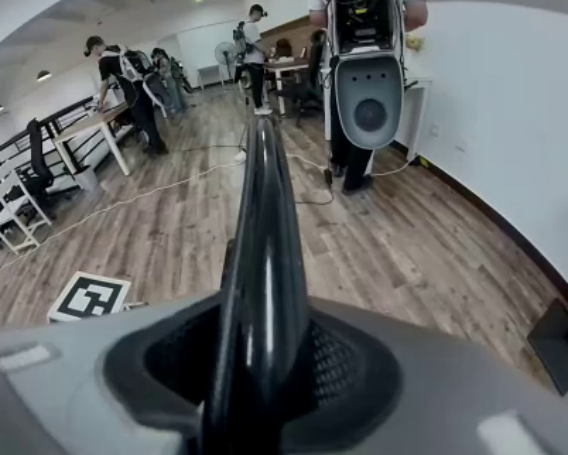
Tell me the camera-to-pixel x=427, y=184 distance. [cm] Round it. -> 160
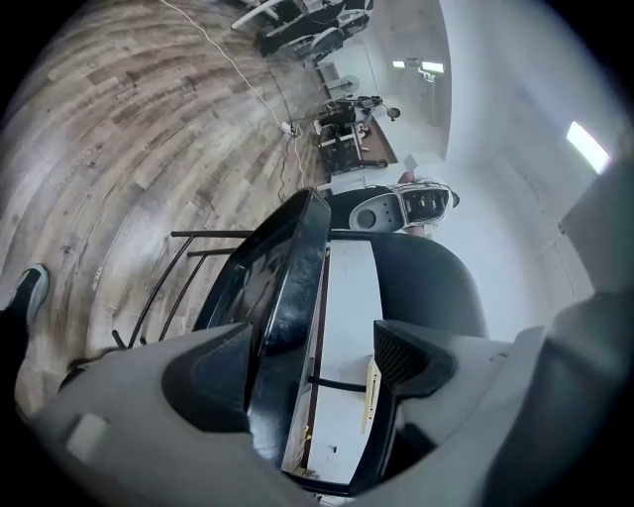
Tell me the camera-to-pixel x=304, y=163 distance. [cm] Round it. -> 194
